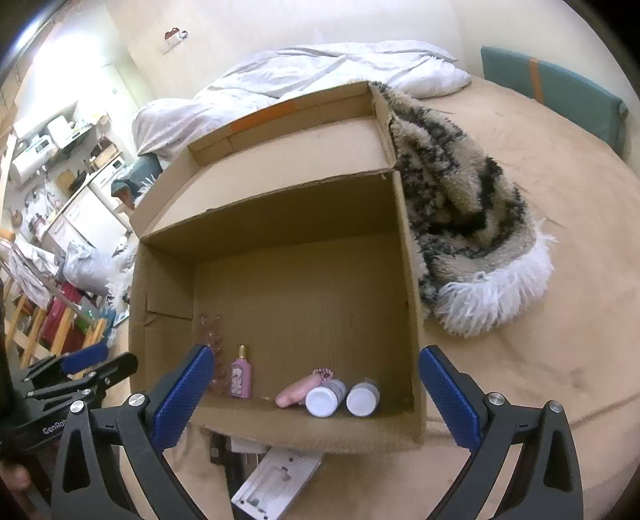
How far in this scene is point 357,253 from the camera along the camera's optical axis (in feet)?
0.830

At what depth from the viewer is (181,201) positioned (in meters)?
0.246

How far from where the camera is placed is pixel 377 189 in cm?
17.2

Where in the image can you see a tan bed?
(583, 257)

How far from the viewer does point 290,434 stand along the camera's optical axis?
0.152m

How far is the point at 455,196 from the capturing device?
0.219 meters

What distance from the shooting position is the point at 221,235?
24.1 cm

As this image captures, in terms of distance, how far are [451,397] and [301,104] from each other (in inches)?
13.29

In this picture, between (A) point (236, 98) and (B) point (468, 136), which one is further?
(A) point (236, 98)

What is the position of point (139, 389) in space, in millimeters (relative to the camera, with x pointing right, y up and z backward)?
(-198, -123, -198)

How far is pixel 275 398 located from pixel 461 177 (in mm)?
304

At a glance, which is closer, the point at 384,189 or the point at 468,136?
the point at 384,189

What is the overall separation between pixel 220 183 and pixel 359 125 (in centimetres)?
16.5

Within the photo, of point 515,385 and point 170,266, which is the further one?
point 170,266

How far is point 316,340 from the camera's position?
0.246m

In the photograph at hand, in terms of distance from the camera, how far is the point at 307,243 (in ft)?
0.898

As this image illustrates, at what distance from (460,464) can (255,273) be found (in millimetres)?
300

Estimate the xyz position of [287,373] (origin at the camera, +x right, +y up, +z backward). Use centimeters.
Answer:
(-3.3, -10.1, -24.6)
